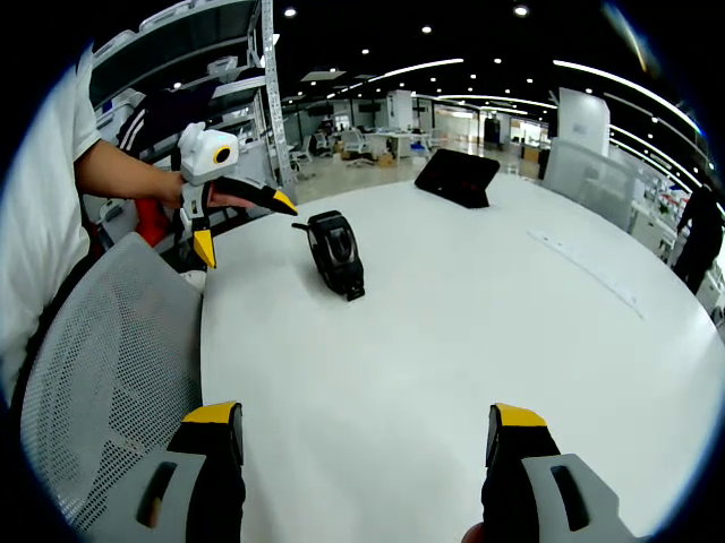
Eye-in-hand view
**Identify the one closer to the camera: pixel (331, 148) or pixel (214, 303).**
The nearer one is pixel (214, 303).

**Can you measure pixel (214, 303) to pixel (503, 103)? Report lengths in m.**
Just about 6.76 meters.

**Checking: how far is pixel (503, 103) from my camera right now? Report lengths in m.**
Its depth is about 3.82 meters.

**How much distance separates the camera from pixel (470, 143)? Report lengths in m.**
About 4.58 meters from the camera.

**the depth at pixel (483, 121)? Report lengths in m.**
Looks like 4.28 meters.

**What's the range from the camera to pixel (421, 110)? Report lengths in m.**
I'd say 4.63 meters.

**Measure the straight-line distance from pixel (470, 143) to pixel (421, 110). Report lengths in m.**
They're about 1.45 meters apart.

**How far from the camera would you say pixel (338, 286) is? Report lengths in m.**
The depth is 0.28 meters.

